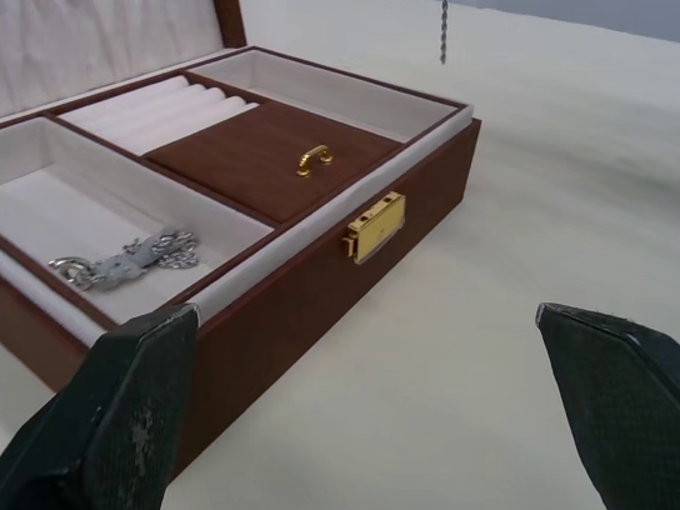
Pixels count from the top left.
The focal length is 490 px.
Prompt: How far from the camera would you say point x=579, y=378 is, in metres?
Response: 0.086 m

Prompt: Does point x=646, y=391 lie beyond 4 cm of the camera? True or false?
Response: true

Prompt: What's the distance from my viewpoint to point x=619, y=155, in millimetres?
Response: 350 mm

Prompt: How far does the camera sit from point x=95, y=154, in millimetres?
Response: 212 mm

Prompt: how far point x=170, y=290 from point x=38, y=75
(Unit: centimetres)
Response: 16.4 cm

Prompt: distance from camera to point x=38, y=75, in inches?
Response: 9.9 in

